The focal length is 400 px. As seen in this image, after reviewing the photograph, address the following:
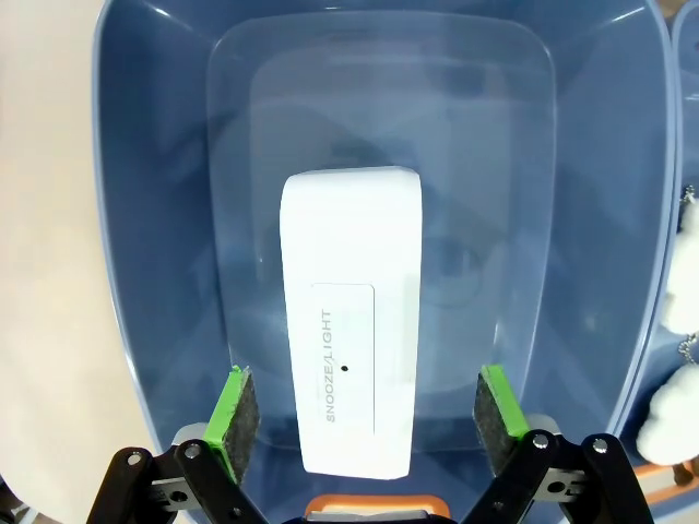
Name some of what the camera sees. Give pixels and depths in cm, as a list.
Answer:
- clock [352, 317]: 13.3 cm

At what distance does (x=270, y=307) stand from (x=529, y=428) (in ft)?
0.510

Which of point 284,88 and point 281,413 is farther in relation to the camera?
point 281,413

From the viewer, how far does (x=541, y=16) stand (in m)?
0.146

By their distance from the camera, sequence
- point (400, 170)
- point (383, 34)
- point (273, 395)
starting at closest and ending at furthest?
point (400, 170), point (383, 34), point (273, 395)

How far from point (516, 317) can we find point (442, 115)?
11.8 cm

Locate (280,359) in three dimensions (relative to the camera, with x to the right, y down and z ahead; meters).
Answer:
(-0.041, 0.054, 0.227)

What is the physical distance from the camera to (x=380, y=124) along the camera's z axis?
0.186 m

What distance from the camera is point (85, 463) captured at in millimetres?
288

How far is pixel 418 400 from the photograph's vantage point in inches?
9.09

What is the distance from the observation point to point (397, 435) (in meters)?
0.146

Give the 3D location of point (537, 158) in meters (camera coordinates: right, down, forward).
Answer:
(0.098, -0.057, 0.184)

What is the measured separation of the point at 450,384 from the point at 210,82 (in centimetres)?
21.7

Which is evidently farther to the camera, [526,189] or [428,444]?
[428,444]

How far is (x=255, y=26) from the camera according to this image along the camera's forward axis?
0.561ft

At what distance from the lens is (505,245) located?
0.199m

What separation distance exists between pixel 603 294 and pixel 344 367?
113mm

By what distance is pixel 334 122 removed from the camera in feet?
0.612
